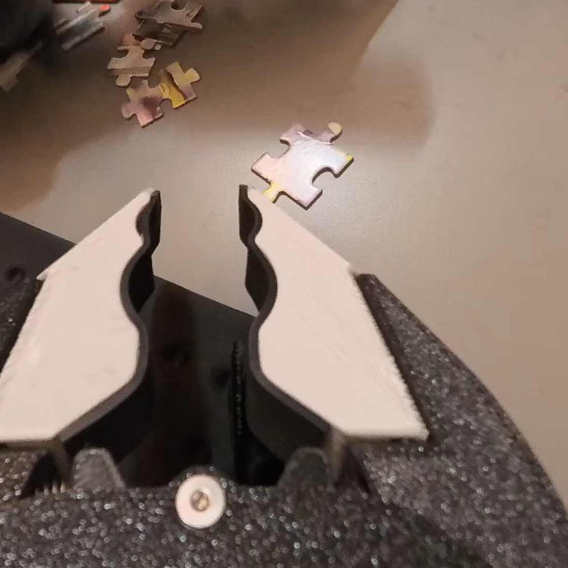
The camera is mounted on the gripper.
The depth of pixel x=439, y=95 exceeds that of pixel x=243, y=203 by 2.4 inches.
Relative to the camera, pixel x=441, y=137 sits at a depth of 7.3 inches.
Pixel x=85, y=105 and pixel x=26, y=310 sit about 7.5 inches from each other.
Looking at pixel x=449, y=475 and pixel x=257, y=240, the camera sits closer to pixel x=449, y=475.
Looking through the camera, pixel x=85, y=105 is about 8.6 inches away.
